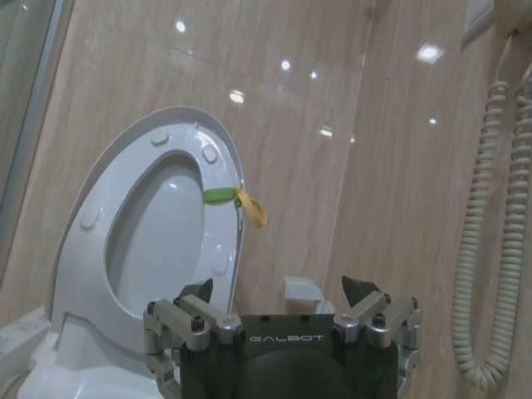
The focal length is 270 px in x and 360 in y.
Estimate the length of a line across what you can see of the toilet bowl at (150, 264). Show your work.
True size ≈ 37.2 cm
Edge pixels: (63, 240), (233, 288)
Size in the image = √((233 − 63)² + (288 − 240)²) = 177 px
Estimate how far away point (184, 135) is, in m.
0.683
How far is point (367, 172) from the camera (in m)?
0.775
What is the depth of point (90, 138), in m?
0.949
